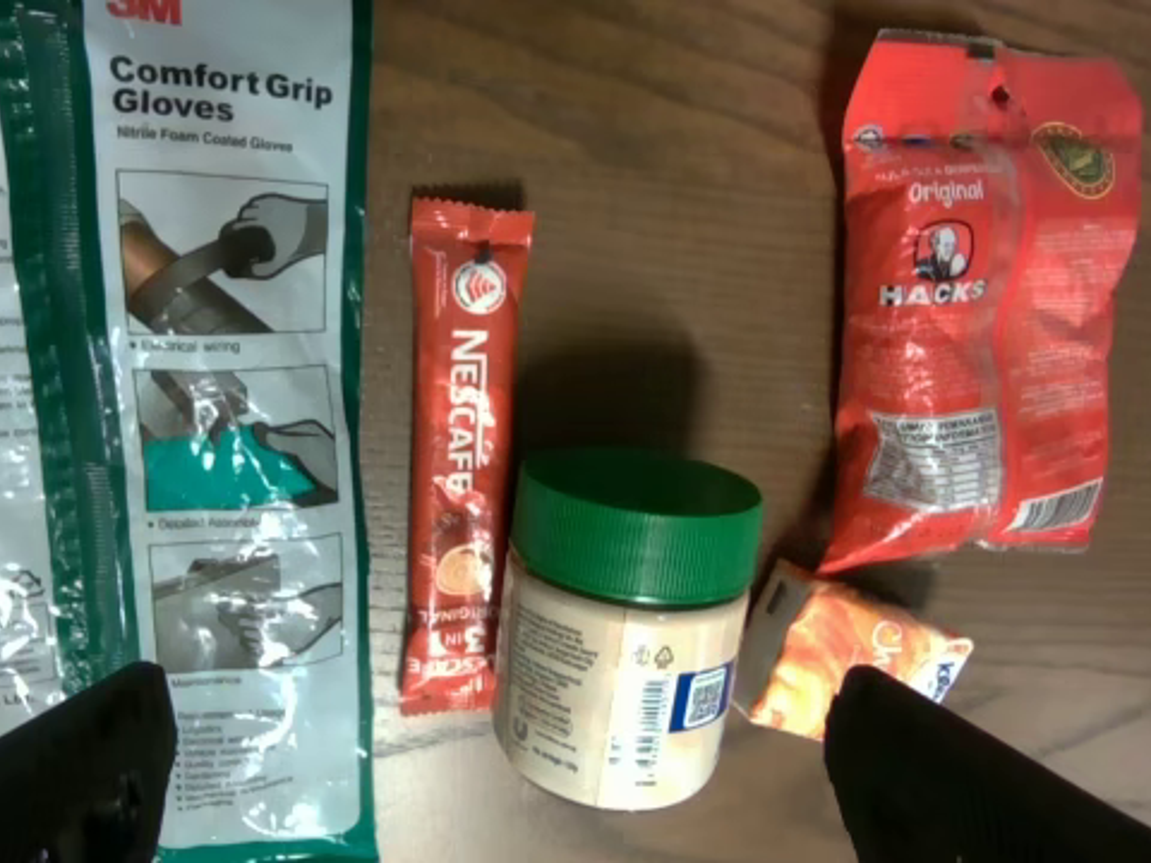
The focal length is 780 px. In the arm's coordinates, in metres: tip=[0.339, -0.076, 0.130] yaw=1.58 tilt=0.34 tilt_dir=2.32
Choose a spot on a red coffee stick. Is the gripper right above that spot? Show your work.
Red coffee stick: pixel (459, 456)
Where the gripper would land: (371, 440)
Gap right in the image ≈ 0.024 m
Gap up in the image ≈ -0.002 m
Image right, in the arm's axes = (cos(yaw), sin(yaw)) = (cos(1.58), sin(1.58)) = (-0.009, 1.000)
Image up, in the arm's axes = (-sin(yaw), cos(yaw)) = (-1.000, -0.009)
Move = gap right × image right + gap up × image up = 0.024 × (-0.009, 1.000) + (-0.002) × (-1.000, -0.009) = (0.002, 0.024) m
New position = tip + move = (0.339, -0.076) + (0.002, 0.024) = (0.341, -0.052) m
Distance to move = √(0.002² + 0.024²) = 0.024 m
Lined up (within 0.02 m)? 0.024 ≥ 0.02, so no
